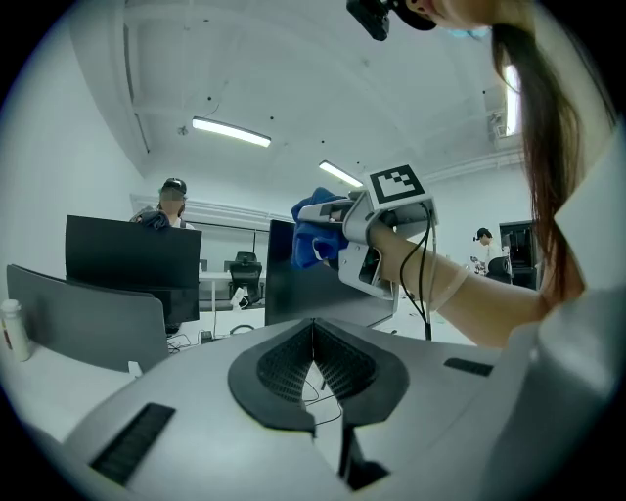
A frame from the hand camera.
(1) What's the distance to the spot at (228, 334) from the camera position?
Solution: roughly 0.59 m
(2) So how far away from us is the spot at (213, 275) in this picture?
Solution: roughly 2.31 m
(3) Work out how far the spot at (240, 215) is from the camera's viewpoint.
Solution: roughly 2.90 m
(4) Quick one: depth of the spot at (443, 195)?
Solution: roughly 2.41 m
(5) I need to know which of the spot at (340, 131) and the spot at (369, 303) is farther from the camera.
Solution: the spot at (340, 131)
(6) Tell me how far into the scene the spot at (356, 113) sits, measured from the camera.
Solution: roughly 1.88 m
